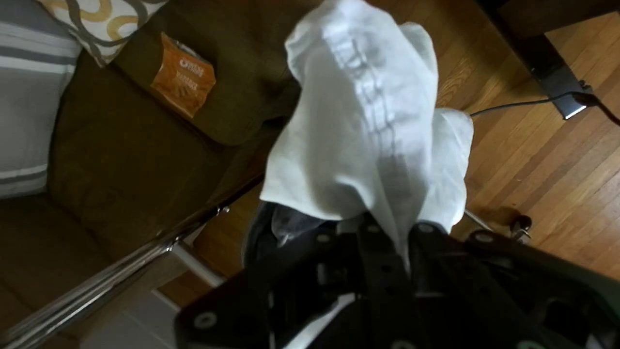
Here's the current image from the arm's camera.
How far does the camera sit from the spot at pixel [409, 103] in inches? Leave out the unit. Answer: 5.5
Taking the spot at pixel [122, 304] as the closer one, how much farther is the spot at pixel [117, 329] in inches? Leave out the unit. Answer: 14.5
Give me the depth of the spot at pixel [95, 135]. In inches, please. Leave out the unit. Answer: 38.0
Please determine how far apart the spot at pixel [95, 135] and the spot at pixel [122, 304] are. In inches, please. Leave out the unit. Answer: 20.5
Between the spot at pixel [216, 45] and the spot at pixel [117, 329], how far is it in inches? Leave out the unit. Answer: 50.8
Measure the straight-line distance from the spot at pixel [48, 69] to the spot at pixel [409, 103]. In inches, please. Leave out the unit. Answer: 39.8
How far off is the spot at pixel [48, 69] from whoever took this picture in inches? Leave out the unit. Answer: 33.7
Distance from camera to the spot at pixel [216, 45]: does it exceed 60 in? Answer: Nope
